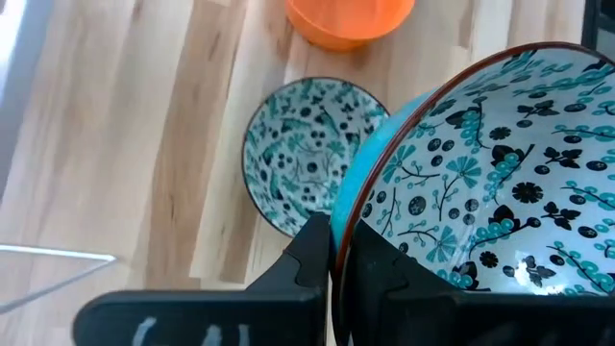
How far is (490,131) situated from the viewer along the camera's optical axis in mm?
128

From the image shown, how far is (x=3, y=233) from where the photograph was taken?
22.5 cm

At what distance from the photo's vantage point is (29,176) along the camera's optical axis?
0.23 m

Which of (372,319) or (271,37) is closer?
(372,319)

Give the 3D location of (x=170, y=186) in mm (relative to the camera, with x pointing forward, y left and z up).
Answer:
(252, 113, -9)

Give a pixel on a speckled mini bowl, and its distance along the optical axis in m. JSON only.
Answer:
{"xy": [480, 173], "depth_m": 0.139}

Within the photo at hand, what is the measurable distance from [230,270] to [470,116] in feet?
0.70

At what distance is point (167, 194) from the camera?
25.1cm

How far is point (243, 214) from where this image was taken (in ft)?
0.86

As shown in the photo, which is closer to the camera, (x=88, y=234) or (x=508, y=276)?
(x=508, y=276)

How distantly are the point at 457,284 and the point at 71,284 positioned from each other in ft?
0.87

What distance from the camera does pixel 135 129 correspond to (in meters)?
0.25

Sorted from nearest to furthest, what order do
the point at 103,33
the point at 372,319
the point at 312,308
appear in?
the point at 312,308 → the point at 372,319 → the point at 103,33

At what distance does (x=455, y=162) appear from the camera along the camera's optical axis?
5.34 inches

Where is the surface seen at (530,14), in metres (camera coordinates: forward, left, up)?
(0.343, -0.246, 0.180)

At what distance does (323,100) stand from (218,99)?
0.296 feet

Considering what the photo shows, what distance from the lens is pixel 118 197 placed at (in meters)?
0.24

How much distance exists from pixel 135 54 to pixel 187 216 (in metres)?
0.14
